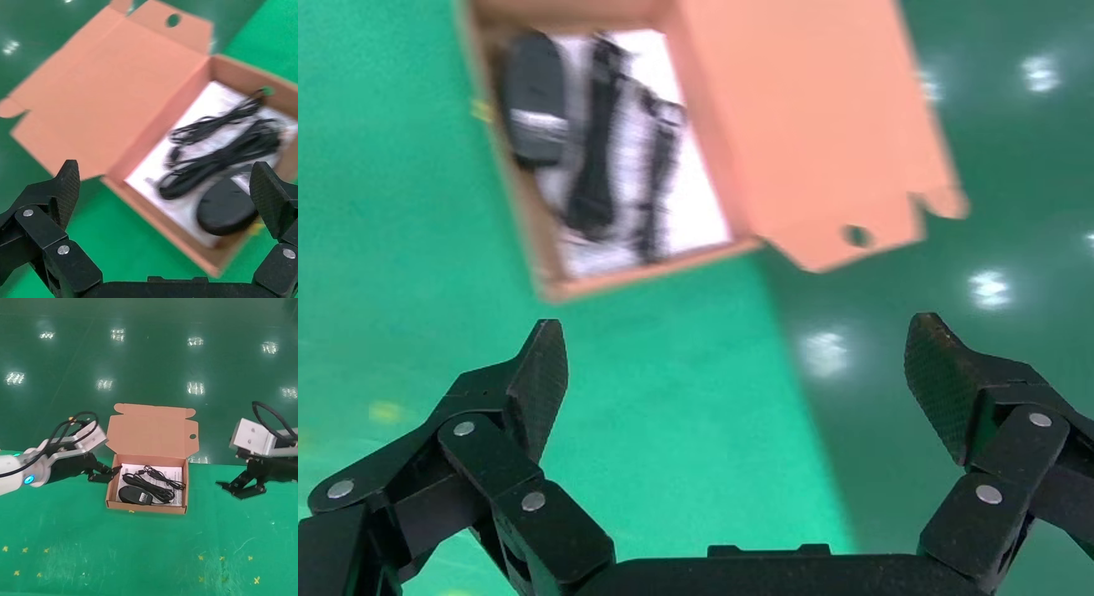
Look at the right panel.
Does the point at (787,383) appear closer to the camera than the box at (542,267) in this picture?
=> No
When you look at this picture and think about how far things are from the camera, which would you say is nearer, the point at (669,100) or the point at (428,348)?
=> The point at (428,348)
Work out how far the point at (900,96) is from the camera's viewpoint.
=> 0.529 m
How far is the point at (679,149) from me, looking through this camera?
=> 0.495 m
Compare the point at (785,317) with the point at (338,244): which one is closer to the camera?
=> The point at (338,244)
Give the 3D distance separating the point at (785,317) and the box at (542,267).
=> 0.228 m
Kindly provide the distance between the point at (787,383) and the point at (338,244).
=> 0.376 m
